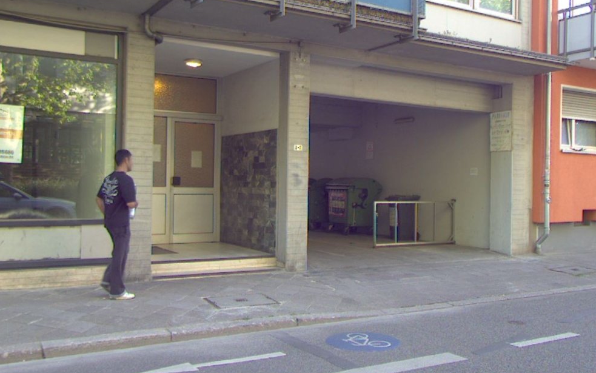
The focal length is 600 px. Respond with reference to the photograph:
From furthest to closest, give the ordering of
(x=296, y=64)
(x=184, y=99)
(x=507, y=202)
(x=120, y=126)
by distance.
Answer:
(x=507, y=202)
(x=184, y=99)
(x=296, y=64)
(x=120, y=126)

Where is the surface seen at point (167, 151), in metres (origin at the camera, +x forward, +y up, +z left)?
(10.98, 0.63, 2.42)

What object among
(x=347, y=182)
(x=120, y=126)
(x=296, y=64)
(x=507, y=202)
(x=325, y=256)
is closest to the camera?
(x=120, y=126)

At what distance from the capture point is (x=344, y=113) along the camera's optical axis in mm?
16360

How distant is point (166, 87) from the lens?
35.9 ft

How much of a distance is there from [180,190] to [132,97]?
10.6 feet

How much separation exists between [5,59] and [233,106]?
402 centimetres

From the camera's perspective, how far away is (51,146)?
12616 millimetres

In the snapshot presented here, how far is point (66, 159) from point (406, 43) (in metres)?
6.58

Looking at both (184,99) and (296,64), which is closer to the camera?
(296,64)

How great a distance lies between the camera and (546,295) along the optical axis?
840 centimetres

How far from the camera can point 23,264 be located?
7509 mm

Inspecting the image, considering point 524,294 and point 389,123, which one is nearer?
point 524,294

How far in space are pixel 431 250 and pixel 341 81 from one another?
143 inches

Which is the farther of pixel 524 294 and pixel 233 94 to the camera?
pixel 233 94

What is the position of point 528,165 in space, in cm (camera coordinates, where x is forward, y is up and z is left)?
(1249, 42, -478)

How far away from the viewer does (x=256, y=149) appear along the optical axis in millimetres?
10006

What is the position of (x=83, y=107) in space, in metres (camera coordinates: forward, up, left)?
(9.52, 1.22, 3.45)

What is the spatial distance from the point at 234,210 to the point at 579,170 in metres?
7.70

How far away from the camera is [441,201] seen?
45.8 feet

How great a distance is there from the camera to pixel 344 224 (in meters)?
15.6

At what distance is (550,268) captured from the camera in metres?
10.5

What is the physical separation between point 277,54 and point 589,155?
783cm
